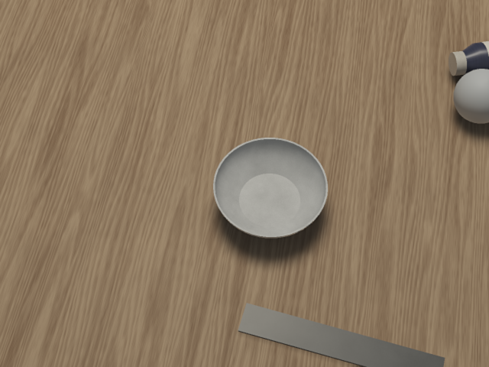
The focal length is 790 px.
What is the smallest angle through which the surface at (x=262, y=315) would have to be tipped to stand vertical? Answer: 90°
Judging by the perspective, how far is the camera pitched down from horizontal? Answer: 60°
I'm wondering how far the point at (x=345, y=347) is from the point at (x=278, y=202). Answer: 7.4 inches
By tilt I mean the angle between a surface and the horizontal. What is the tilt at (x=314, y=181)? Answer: 49°
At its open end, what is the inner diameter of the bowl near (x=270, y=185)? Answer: 5.0 inches
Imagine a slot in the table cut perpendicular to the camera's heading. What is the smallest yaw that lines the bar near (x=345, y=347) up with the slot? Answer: 16°
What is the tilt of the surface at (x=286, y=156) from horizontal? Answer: 49°
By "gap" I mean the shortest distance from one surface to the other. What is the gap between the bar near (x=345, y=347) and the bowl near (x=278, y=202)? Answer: 2.9 inches
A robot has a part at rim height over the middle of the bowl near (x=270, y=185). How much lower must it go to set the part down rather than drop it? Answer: 1.3 inches
